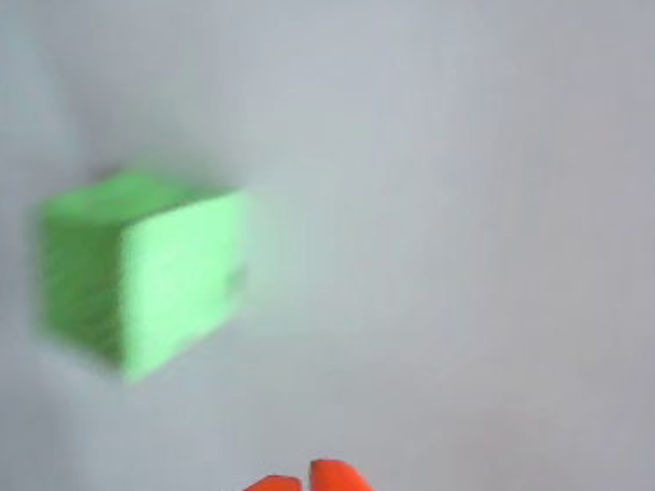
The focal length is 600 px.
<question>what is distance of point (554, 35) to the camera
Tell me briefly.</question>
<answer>Looking through the camera, point (554, 35) is about 0.111 m away.</answer>
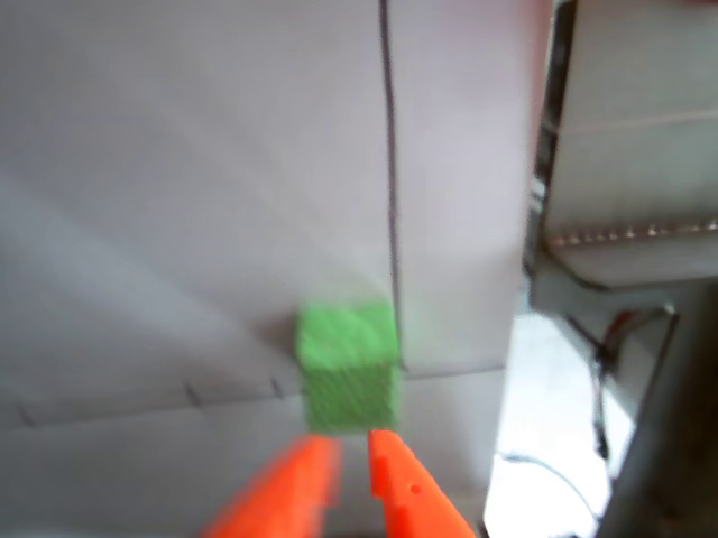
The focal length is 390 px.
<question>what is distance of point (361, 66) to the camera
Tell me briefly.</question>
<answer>Looking through the camera, point (361, 66) is about 0.150 m away.</answer>
